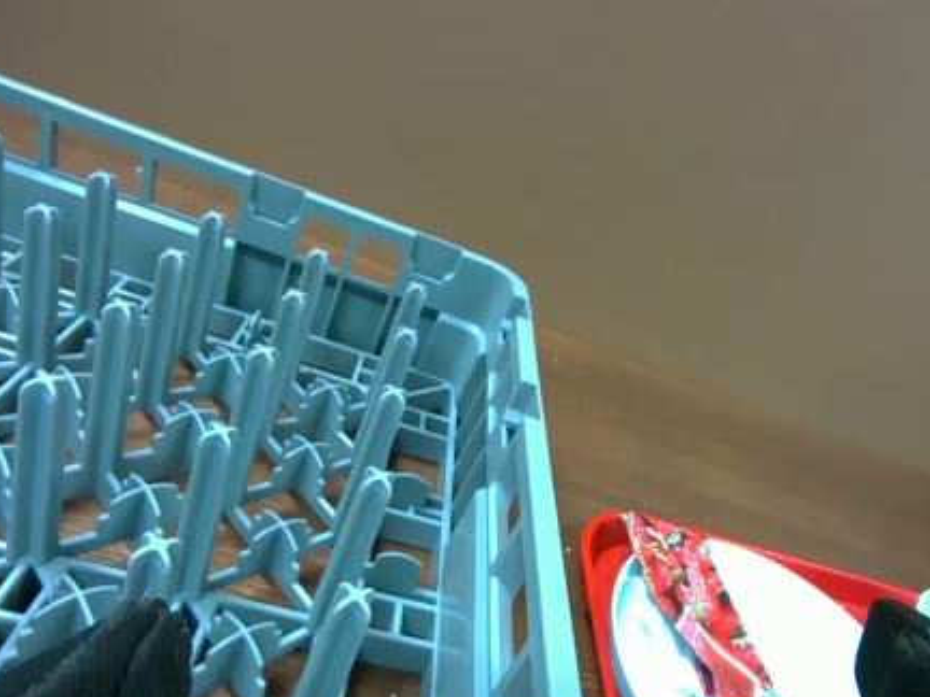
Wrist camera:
[request] Is the wrapper located at <707, 633> less than 4 in away from the gripper tips or not?
Options: Yes | No
[reply] No
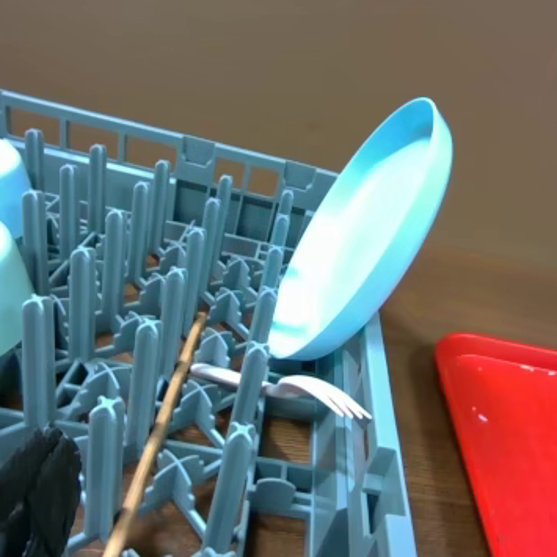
[request] Is the plate located at <363, 228> less than 4 in away from the gripper tips or not?
Options: Yes | No
[reply] No
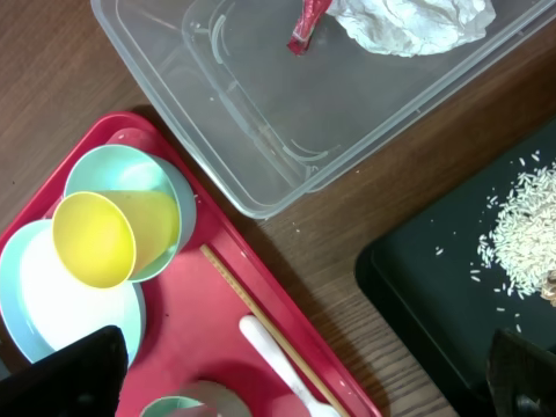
[request] Is the yellow cup located at <93, 238> less than 6 in away from the gripper tips or not?
Options: Yes | No
[reply] No
